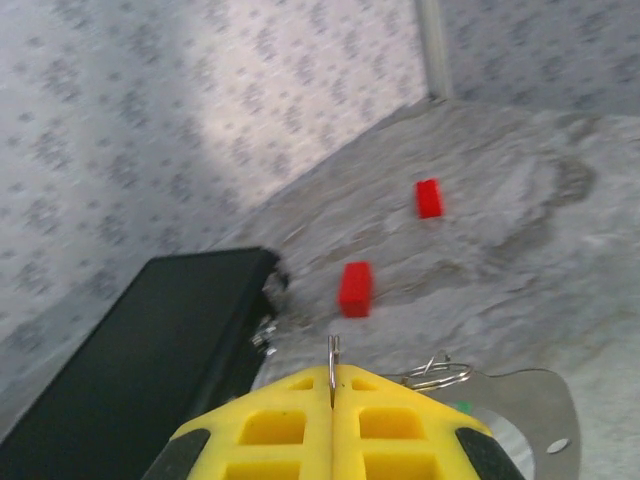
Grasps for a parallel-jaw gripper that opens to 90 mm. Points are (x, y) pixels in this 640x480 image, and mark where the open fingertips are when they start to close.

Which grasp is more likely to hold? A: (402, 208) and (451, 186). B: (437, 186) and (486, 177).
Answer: A

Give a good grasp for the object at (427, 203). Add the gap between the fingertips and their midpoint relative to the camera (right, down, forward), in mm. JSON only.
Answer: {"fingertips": [[410, 205], [448, 199]], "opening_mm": 52, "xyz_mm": [145, -53, 546]}

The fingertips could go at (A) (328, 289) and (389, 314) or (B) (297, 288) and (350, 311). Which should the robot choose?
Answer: A

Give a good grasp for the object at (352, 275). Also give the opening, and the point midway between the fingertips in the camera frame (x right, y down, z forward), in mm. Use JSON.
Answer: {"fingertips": [[331, 289], [390, 288]], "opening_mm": 71, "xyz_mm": [41, 56, 457]}

